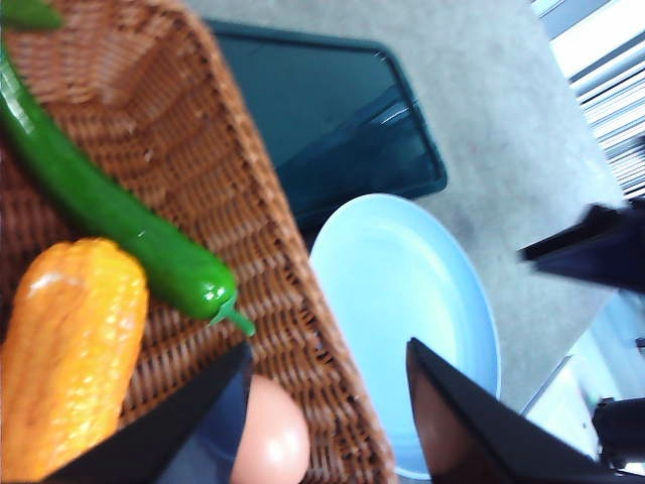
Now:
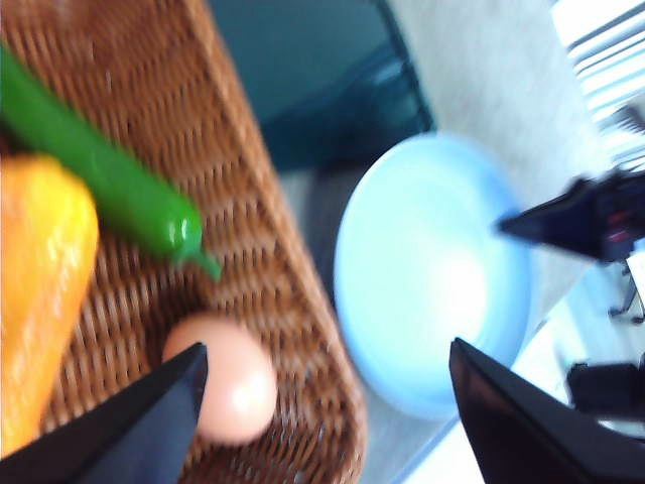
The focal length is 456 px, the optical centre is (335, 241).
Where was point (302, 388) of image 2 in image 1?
[333, 441]
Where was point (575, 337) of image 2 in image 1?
[603, 371]
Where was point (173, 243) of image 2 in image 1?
[211, 303]
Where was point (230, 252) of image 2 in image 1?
[262, 309]
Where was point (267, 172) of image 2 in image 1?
[293, 231]
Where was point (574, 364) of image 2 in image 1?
[600, 400]
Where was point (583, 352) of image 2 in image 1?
[611, 387]
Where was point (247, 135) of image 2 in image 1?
[274, 197]
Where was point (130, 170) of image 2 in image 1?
[171, 238]
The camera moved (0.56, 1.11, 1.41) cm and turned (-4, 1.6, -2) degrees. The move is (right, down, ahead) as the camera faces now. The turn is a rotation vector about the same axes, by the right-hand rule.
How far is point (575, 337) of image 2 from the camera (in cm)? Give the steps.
Same point in image 1: (603, 371)
Lens distortion: small
Without the rotation = (603, 371) rotated by (4, -1.6, 2) degrees = (578, 344)
Shift in y = 344 - 337 = 7 px, too small to triangulate
Estimated depth: about 54.6 cm
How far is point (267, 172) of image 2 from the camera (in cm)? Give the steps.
Same point in image 1: (293, 231)
Lens distortion: small
Without the rotation = (293, 231) rotated by (4, -1.6, 2) degrees = (281, 197)
Shift in y = 197 - 172 = 25 px
Pixels from centre = 197 - 241 = -44 px
Depth = (focal length * move down - pixels from centre * move ahead) / shift = (456 * 1.11 - (-44) * 1.41) / 25 = (506.16 - (-62.04)) / 25 = 568.2 / 25 = 22.7 cm
